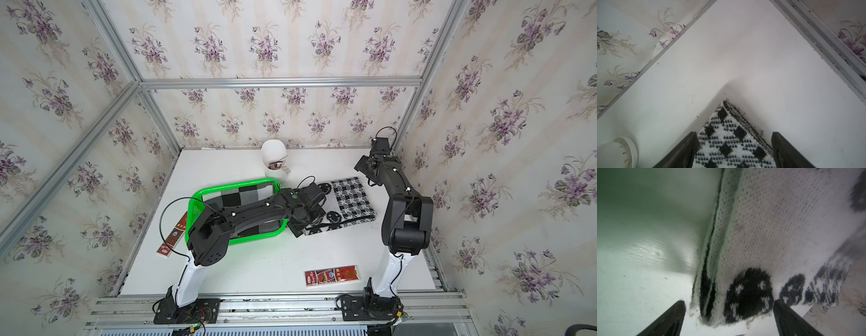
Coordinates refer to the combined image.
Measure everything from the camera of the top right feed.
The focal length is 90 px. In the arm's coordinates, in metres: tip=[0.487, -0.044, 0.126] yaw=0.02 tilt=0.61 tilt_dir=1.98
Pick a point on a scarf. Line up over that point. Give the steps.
Scarf: pixel (727, 145)
Spot straight below the gripper: (746, 112)
Gap right in the picture ≈ -0.027 m
Gap up in the picture ≈ -0.045 m
Picture right, in the arm's axes = (cos(yaw), sin(yaw)) = (cos(0.02), sin(0.02)) = (1.000, 0.020)
Picture up, in the arm's axes = (-sin(yaw), cos(yaw)) = (-0.020, 1.000)
Move = gap right × picture right + gap up × picture up = -0.027 × (1.000, 0.020) + (-0.045) × (-0.020, 1.000) = (-0.026, -0.046) m
Goal = tip + move = (0.487, -0.044) + (-0.026, -0.046) = (0.461, -0.090) m
Length of the move = √((-0.026)² + (-0.046)²) = 0.053 m
Lined up to begin with (within 0.02 m)? 0.053 ≥ 0.02, so no
